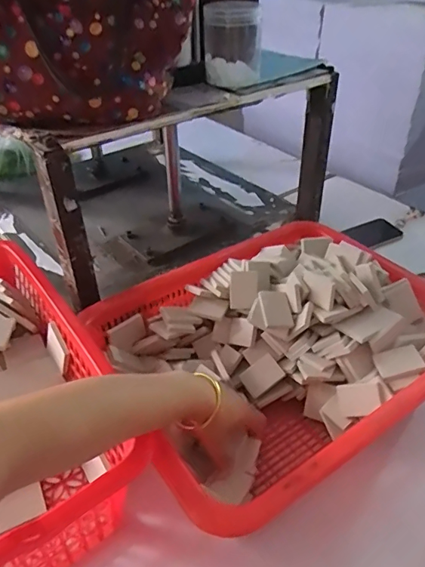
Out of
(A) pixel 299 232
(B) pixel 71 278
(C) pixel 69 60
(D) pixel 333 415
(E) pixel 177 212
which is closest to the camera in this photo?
(C) pixel 69 60

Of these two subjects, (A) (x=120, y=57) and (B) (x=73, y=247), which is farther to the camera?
(B) (x=73, y=247)

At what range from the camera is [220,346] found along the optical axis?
2.230 ft

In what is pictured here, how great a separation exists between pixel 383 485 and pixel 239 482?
18.1 centimetres

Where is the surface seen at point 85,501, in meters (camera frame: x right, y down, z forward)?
(-0.108, 0.186, 0.399)

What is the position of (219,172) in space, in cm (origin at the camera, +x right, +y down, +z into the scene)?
(1.7, -26.9, 113.4)

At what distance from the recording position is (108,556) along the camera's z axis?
502 millimetres

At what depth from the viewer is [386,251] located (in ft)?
3.10

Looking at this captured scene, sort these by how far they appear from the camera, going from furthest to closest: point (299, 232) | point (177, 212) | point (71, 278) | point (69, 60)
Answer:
point (177, 212), point (299, 232), point (71, 278), point (69, 60)

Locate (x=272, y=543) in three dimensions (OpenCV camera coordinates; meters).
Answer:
(0.067, 0.293, 0.524)

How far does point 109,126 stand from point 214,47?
0.23 m

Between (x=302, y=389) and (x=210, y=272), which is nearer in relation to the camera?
(x=302, y=389)

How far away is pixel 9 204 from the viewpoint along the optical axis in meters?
1.01

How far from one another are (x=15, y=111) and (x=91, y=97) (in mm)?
98

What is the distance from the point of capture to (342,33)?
4.074ft

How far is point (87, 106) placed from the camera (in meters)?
0.55

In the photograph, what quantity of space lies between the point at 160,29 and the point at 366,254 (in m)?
0.39

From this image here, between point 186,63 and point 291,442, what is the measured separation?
55.0 cm

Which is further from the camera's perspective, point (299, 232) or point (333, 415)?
point (299, 232)

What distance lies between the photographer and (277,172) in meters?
1.35

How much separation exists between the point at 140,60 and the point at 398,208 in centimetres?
69.8

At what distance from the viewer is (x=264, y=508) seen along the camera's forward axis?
1.362ft

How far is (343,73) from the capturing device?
4.318ft
